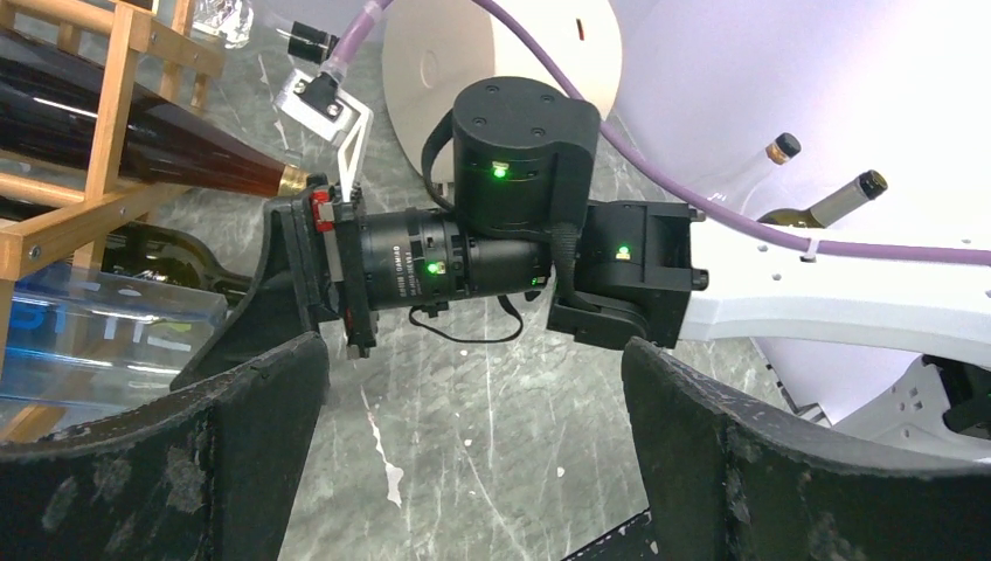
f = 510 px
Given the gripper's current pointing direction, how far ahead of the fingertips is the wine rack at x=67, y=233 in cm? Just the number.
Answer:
8.6
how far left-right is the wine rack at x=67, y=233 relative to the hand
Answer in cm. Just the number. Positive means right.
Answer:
-19.8
